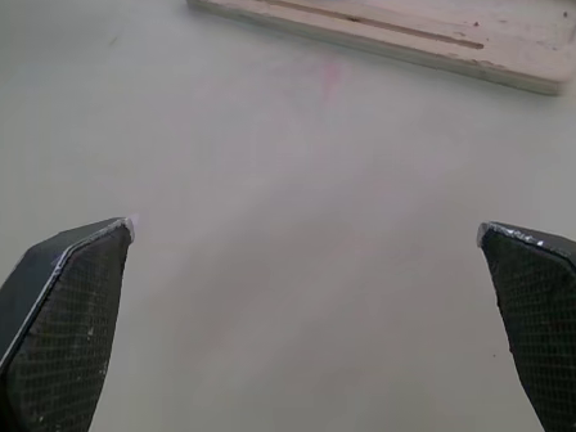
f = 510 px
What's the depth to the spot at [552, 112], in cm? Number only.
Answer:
17.5
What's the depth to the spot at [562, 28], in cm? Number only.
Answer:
19.4
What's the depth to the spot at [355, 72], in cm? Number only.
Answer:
20.2
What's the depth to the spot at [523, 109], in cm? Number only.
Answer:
17.8
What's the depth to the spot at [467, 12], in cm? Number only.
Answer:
21.0
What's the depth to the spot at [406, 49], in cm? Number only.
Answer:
20.3
